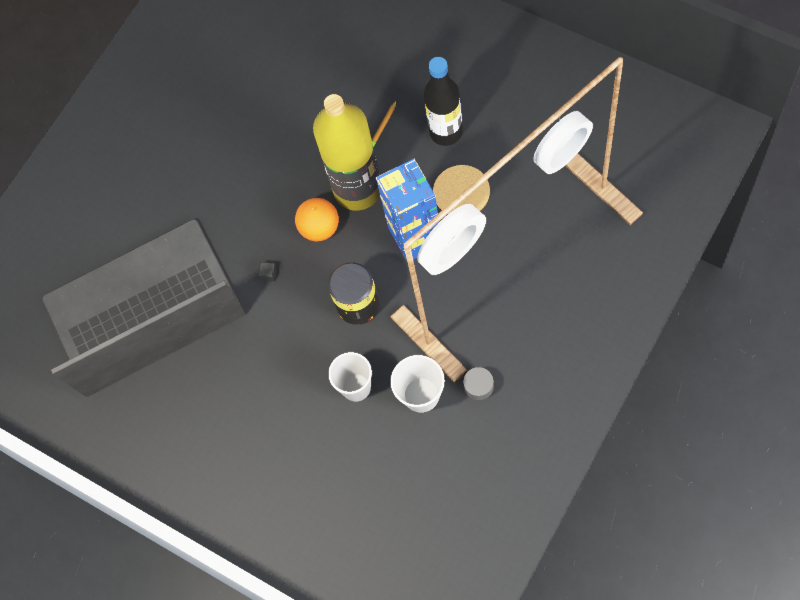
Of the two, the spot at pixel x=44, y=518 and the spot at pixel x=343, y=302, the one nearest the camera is the spot at pixel x=343, y=302.
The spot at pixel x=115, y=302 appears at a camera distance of 2.27 metres.
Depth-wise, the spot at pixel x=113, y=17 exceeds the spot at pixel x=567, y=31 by 0.95 metres.
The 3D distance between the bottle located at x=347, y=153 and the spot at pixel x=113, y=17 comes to 1.48 metres.
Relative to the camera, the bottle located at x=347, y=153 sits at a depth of 2.09 metres.
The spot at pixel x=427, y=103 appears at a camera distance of 2.21 metres.
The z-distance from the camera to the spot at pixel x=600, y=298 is 2.20 metres.
